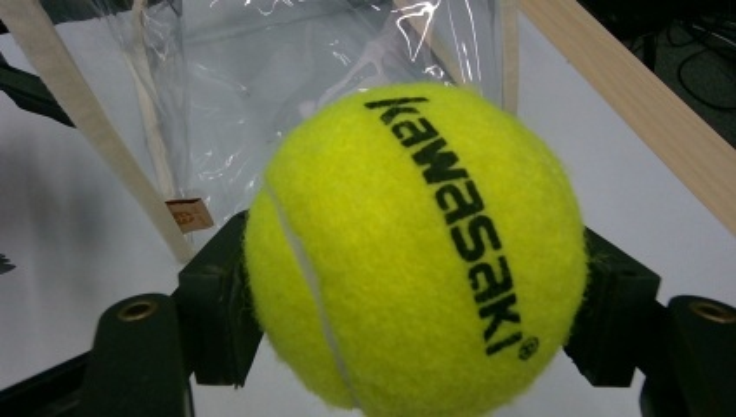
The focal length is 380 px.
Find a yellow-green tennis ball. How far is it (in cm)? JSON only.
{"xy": [417, 252], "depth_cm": 5.3}
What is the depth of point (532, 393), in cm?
21.5
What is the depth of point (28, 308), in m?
0.223
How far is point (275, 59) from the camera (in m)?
0.327
